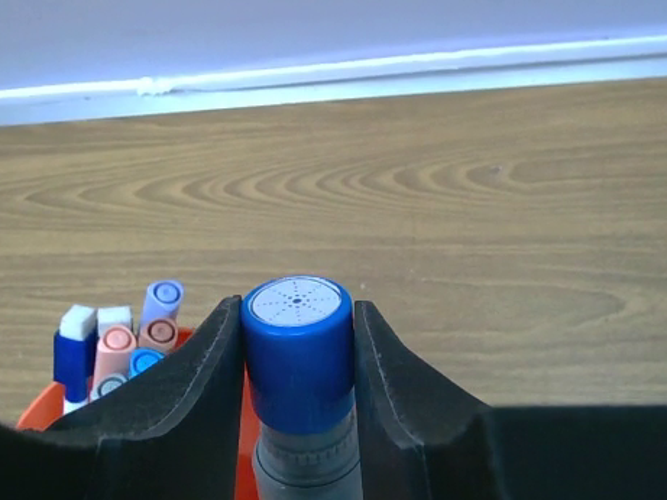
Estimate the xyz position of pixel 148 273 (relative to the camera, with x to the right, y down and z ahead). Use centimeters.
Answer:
(-11.5, 1.5, 35.1)

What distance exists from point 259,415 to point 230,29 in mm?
306

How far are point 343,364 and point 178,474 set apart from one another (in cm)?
6.5

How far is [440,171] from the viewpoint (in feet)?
1.084

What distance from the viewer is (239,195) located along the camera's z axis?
358 millimetres

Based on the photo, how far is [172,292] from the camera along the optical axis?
193 millimetres

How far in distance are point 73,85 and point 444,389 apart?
0.443 metres

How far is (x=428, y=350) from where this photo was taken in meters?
0.291

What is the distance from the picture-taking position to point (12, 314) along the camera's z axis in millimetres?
365

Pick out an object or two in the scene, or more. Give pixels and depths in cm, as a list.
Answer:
- pot (47, 408): 22.7 cm
- blue marker (298, 375): 12.3 cm

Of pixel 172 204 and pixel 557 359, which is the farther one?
pixel 172 204

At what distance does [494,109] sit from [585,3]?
0.255 feet

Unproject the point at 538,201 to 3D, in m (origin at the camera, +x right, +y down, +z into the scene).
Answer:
(0.111, -0.026, 0.309)

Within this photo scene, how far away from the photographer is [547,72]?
34.2 cm

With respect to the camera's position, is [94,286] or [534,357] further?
[94,286]

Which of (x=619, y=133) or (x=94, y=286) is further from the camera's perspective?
(x=94, y=286)

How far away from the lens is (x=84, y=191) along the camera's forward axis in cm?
39.2

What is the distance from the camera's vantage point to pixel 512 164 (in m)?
0.321
